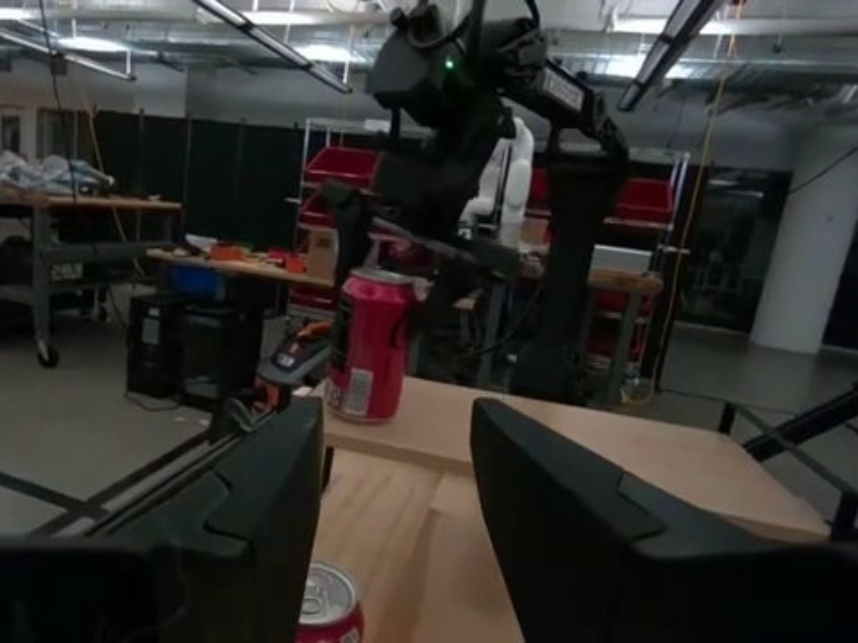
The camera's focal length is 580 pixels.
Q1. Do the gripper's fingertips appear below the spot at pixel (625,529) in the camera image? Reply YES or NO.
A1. NO.

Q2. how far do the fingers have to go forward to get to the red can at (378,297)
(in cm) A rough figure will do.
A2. About 35 centimetres along the axis.

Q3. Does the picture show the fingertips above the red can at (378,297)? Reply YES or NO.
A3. NO.

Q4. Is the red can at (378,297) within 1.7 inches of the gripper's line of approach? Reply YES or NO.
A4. NO

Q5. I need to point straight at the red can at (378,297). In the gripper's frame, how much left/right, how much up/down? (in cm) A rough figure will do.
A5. Move 1 centimetre to the right and 8 centimetres down.

